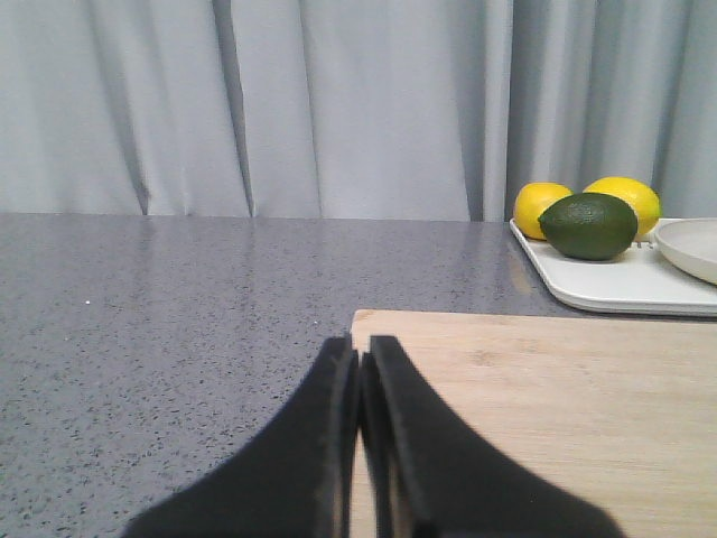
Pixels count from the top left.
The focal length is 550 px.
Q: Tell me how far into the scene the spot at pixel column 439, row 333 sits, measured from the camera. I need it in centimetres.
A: About 34.9 centimetres.
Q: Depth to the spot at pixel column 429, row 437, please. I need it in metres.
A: About 0.077 metres.
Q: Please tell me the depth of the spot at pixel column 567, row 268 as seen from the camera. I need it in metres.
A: About 0.514 metres.
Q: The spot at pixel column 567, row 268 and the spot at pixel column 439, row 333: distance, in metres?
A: About 0.220 metres.
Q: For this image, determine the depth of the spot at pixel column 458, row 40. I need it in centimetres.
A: About 64.7 centimetres.
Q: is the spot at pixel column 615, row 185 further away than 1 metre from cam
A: No.
